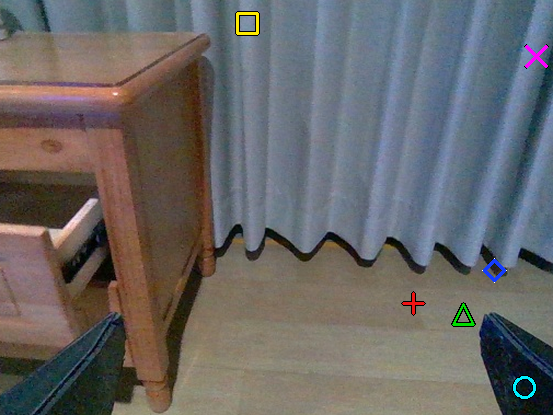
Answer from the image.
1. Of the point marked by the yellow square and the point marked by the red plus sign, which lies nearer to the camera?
The point marked by the yellow square.
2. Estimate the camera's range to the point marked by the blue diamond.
104.9 cm.
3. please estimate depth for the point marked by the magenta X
76.1 cm.
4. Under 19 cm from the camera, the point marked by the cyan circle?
Yes.
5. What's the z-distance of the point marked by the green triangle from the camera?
91.1 cm.
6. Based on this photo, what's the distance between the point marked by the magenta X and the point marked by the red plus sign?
51.6 cm.
